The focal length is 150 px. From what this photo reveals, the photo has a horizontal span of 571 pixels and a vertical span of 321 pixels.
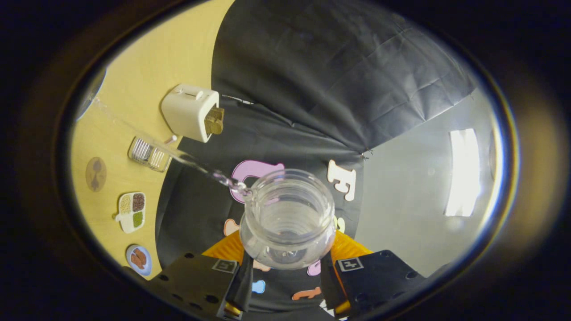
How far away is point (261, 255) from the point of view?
0.09m

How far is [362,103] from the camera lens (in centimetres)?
79.7

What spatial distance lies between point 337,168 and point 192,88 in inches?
42.90

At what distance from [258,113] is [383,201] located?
1321 millimetres

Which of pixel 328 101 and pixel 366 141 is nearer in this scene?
pixel 328 101

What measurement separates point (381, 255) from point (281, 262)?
7.1 centimetres

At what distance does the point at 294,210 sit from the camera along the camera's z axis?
9.9cm

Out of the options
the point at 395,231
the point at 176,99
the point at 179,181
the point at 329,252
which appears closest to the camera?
the point at 329,252

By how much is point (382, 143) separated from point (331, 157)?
0.53 m

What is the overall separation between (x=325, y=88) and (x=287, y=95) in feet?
0.85

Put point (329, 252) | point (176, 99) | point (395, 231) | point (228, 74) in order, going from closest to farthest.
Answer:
point (329, 252)
point (176, 99)
point (228, 74)
point (395, 231)

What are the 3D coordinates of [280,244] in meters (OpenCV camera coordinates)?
(-0.005, 0.058, 0.082)

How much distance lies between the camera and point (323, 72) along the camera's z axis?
2.133 feet

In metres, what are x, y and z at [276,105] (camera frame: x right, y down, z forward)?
(-0.088, -0.488, 0.950)

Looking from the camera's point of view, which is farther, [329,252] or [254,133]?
[254,133]

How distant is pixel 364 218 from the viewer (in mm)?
1117

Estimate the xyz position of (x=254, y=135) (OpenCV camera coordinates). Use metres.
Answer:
(-0.223, -0.227, 0.928)

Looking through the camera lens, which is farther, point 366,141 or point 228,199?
point 366,141

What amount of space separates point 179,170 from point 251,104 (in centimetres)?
73.5

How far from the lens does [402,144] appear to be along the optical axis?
1.01 meters

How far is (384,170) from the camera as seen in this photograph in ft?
3.70

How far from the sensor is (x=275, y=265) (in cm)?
8.5

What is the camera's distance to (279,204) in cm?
10.0
